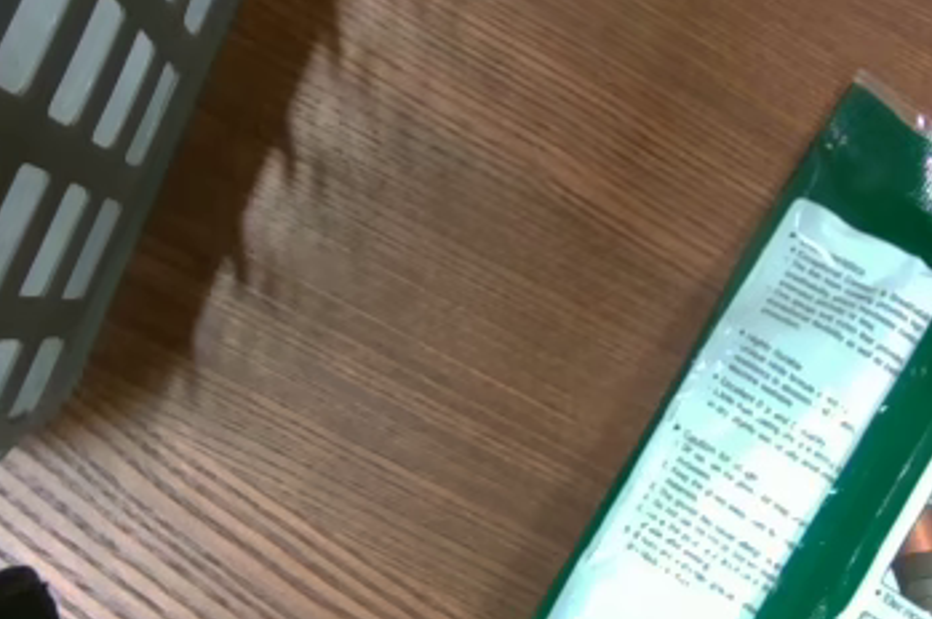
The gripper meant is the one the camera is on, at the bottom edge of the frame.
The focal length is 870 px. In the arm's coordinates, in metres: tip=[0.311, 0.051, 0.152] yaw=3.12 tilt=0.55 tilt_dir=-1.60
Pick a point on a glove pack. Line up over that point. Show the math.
Glove pack: at (911, 497)
Spot straight below the gripper: (507, 471)
Gap right in the image ~ 0.113 m
Gap up in the image ~ -0.006 m
Image right, in the arm's axes = (cos(yaw), sin(yaw)) = (cos(3.12), sin(3.12)) = (-1.000, 0.022)
Image up, in the arm's axes = (-sin(yaw), cos(yaw)) = (-0.022, -1.000)
Move = gap right * image right + gap up * image up = 0.113 * (-1.000, 0.022) + (-0.006) * (-0.022, -1.000) = (-0.113, 0.008) m
New position = tip + move = (0.311, 0.051) + (-0.113, 0.008) = (0.198, 0.059) m
Length of the move = sqrt((-0.113)**2 + 0.008**2) = 0.113 m
Lined up before the move (within 0.02 m)? 0.113 >= 0.02, so no
